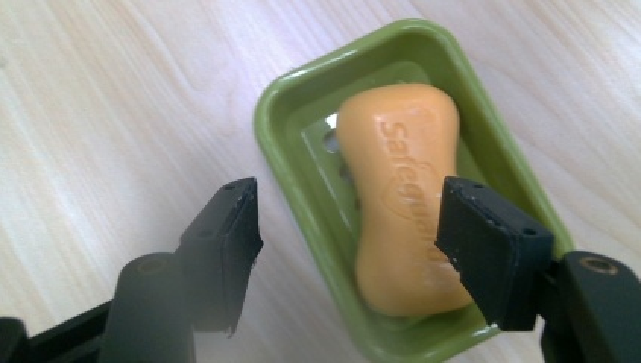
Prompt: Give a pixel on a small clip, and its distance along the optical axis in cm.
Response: Small clip not visible.

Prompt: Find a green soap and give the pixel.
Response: No green soap visible.

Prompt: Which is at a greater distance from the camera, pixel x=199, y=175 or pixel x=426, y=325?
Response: Pixel x=199, y=175.

